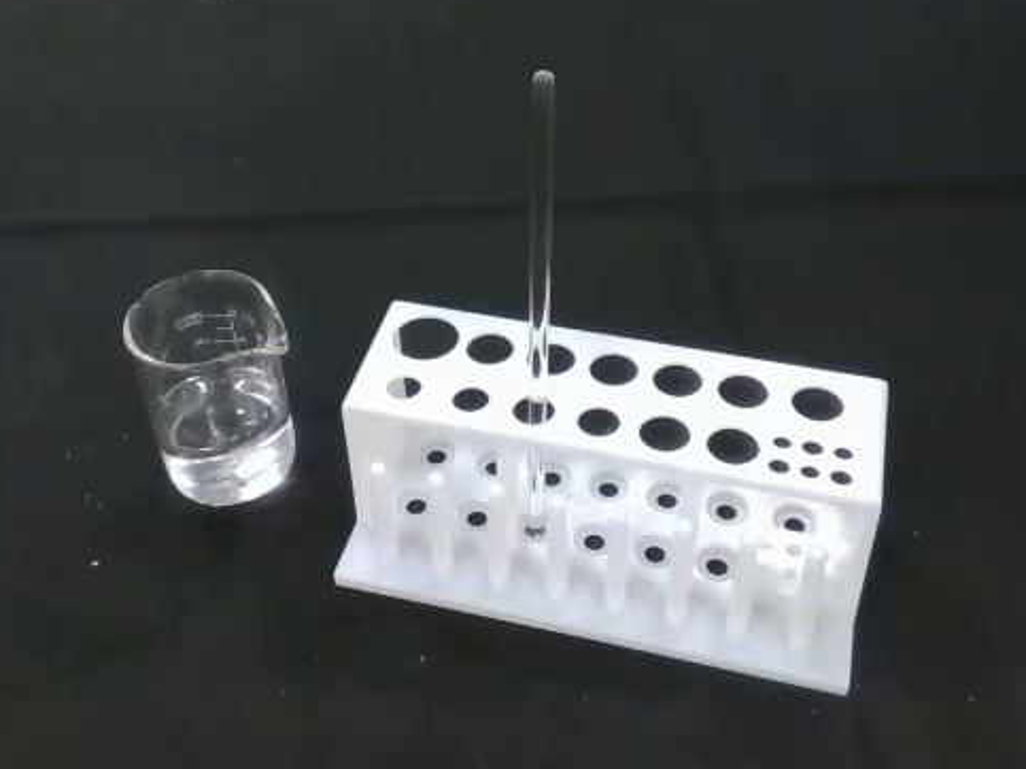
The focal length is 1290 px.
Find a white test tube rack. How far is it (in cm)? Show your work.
Location: (627, 483)
Edge pixels: (347, 451), (873, 539)
Apparent size = √((873 − 347)² + (539 − 451)²) = 533 px
Physical size ≈ 22.7 cm
Depth = focal length × physical size ÷ apparent size = 1290 × 22.7 ÷ 533 = 54.9 cm
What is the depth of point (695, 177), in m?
0.821
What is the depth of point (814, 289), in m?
0.739
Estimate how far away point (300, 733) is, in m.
0.540
